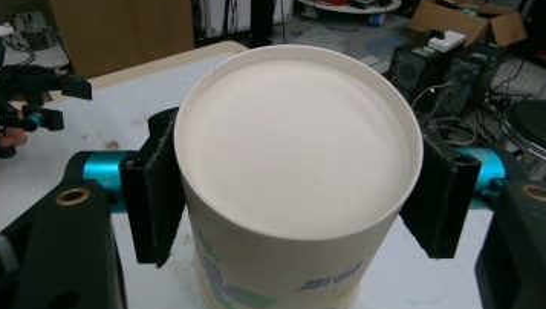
What's the depth of pixel (419, 68) in this frame? Answer: 1.526 meters
What's the depth of pixel (465, 306) in this frame? Answer: 0.332 meters
What's the depth of pixel (447, 84) in this frame? Answer: 1.632 meters
What's the depth of pixel (3, 240) in this frame? Answer: 0.064 meters
What's the depth of pixel (153, 104) in this frame? Answer: 0.563 meters
What's the depth of pixel (393, 184) in this frame? Answer: 0.082 meters
